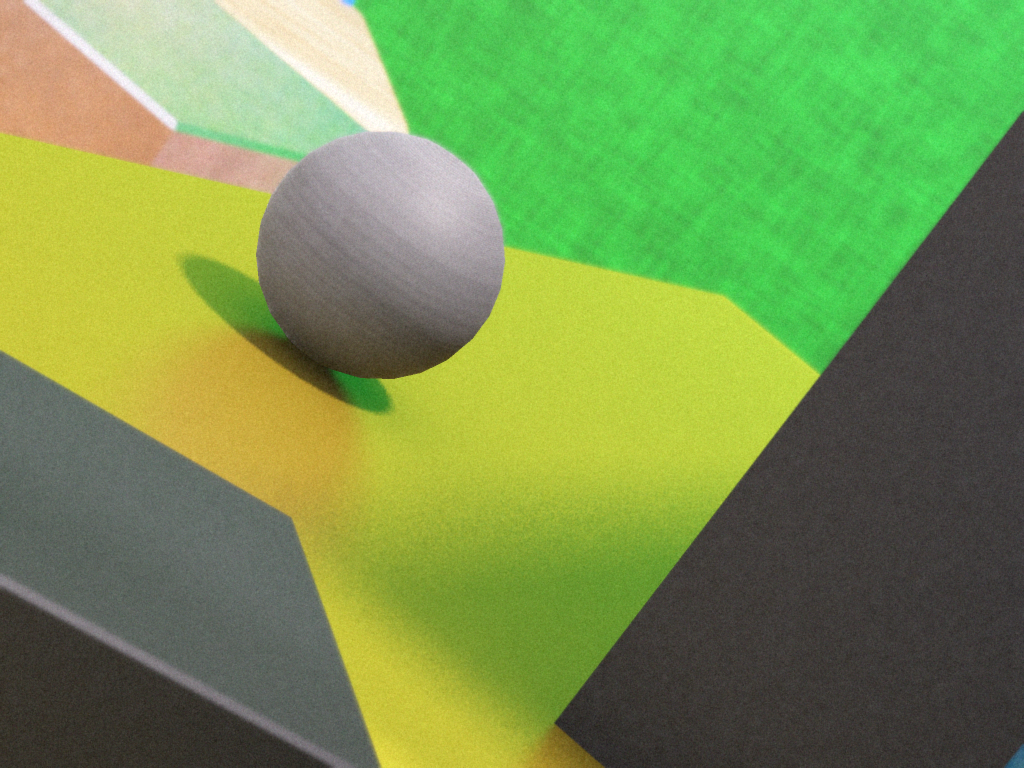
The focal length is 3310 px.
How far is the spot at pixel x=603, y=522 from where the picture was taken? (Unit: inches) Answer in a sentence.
Its depth is about 23.9 inches.
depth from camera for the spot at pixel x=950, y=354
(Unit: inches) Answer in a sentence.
It's 18.2 inches away.
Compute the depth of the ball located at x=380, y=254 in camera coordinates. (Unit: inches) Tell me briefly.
21.7 inches from the camera.
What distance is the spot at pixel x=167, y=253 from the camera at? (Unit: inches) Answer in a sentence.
The spot at pixel x=167, y=253 sits about 22.5 inches away.
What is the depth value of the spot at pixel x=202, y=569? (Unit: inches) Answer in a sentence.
The depth is 14.3 inches.
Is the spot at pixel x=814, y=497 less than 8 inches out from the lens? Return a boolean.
False
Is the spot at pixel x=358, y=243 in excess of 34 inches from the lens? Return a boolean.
False
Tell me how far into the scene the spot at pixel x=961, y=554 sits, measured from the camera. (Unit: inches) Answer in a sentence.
The depth is 18.2 inches.
